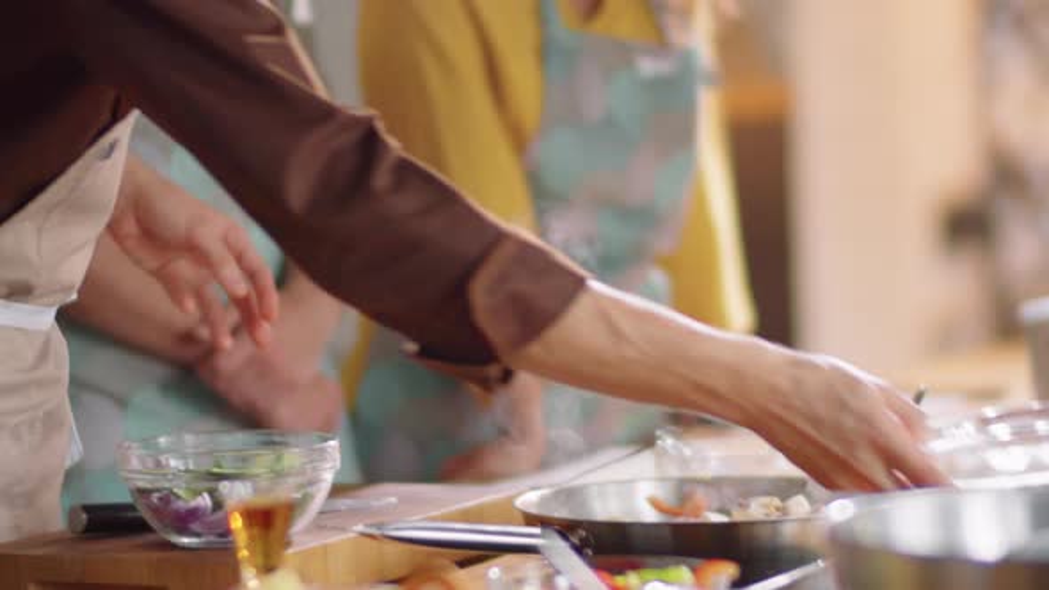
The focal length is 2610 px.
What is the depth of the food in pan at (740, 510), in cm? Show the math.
Edges: (650, 506), (813, 506)
True span ~ 11.8 cm
Span in pixels = 813 - 650 = 163 px
Depth = focal length * true span / span in pixels = 2610 * 11.8 / 163 = 188.9 cm
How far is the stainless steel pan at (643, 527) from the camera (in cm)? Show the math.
Edges: (512, 506), (816, 506)
True span ~ 20.0 cm
Span in pixels = 816 - 512 = 304 px
Depth = focal length * true span / span in pixels = 2610 * 20.0 / 304 = 171.7 cm
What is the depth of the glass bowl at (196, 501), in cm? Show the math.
Edges: (124, 480), (340, 466)
True span ~ 14.9 cm
Span in pixels = sqrt((340 - 124)**2 + (480 - 466)**2) = 216 px
Depth = focal length * true span / span in pixels = 2610 * 14.9 / 216 = 180.0 cm
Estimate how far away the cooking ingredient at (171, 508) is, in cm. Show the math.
Edges: (141, 511), (212, 509)
True span ~ 4.9 cm
Span in pixels = sqrt((212 - 141)**2 + (511 - 509)**2) = 71 px
Depth = focal length * true span / span in pixels = 2610 * 4.9 / 71 = 180.1 cm
